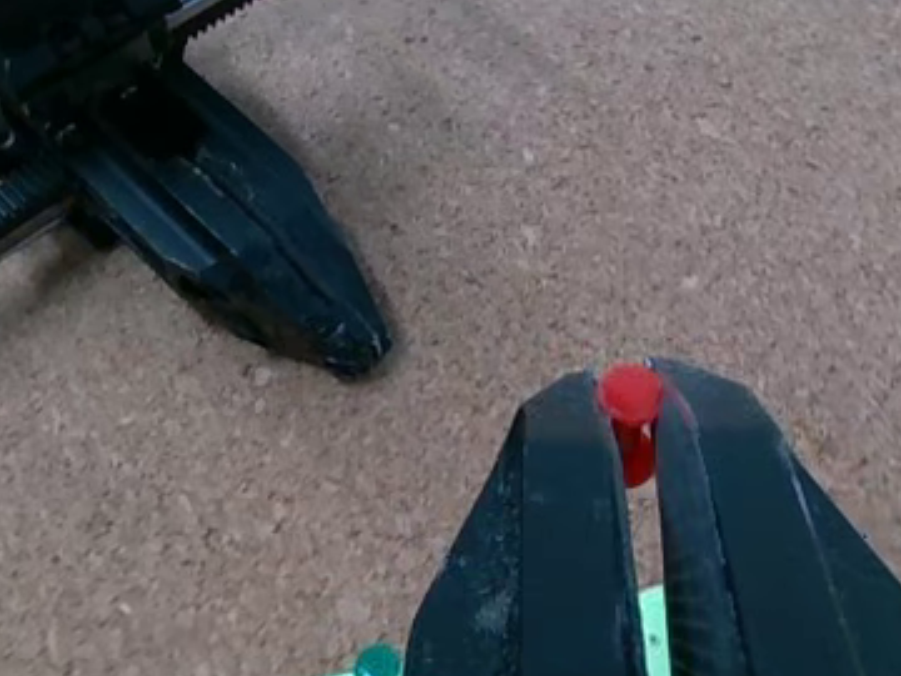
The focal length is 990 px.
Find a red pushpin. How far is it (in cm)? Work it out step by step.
Location: (626, 399)
Edges: (630, 364), (630, 486)
Span in pixels = 486 − 364 = 122 px
Actual span ≈ 1.2 cm
Depth = focal length × actual span / span in pixels = 990 × 1.2 / 122 = 9.7 cm
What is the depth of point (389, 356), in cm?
19.1
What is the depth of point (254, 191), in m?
0.189
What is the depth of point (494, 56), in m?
0.252
